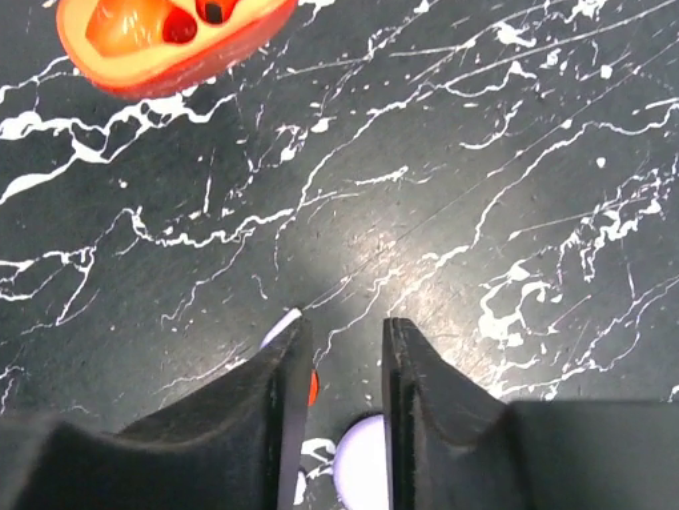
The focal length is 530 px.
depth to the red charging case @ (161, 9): 10.3 centimetres
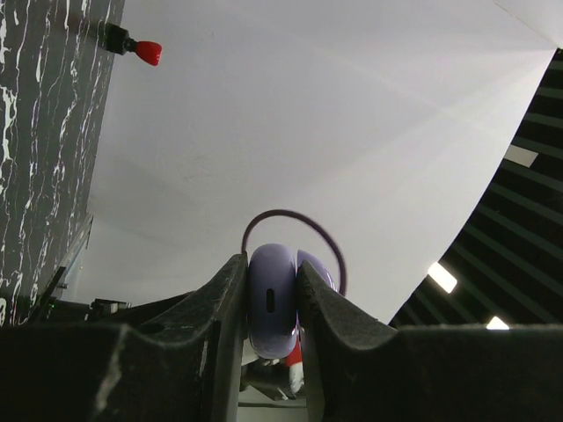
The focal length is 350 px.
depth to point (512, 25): 77.8 centimetres
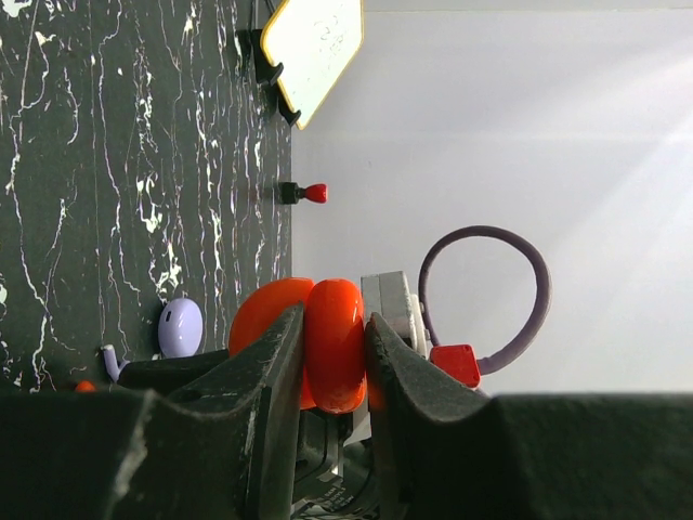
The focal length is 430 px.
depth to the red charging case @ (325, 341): 13.3 centimetres
